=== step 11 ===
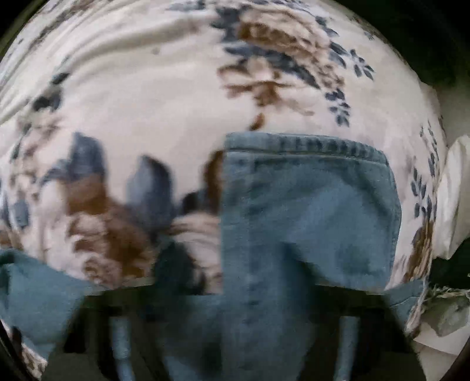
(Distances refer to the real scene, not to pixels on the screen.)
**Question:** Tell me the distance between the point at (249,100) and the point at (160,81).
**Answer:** That's roughly 61 millimeters.

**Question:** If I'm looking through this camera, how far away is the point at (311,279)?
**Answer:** That's 86 millimeters.

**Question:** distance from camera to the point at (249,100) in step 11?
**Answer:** I'd estimate 103 millimeters.

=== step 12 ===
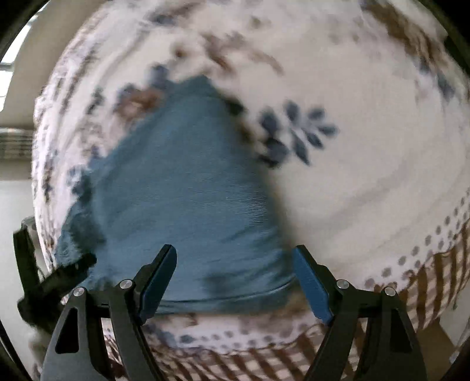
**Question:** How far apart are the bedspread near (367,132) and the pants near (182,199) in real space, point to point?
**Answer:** Best guess: 177 millimeters.

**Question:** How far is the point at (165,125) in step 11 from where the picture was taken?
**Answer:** 95 millimeters.

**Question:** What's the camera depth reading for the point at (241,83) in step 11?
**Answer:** I'd estimate 102 millimeters.

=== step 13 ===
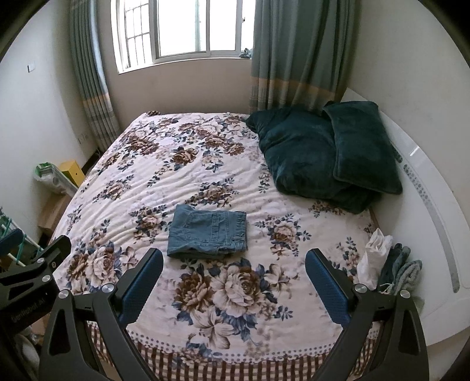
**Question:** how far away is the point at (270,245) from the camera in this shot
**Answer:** I'd estimate 799 millimeters.

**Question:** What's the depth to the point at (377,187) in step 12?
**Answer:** 120 millimeters or so.

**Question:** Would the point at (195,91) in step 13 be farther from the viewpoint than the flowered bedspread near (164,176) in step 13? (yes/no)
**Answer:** yes

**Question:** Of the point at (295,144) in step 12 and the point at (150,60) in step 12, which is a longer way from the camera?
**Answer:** The point at (150,60) in step 12.

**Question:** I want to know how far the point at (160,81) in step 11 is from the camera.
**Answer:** 95 millimeters from the camera.

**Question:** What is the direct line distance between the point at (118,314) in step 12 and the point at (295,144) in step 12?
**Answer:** approx 164 millimeters

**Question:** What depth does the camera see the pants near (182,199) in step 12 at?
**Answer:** Looks like 158 millimeters.

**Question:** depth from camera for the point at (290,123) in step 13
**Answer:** It's 1115 millimeters away.

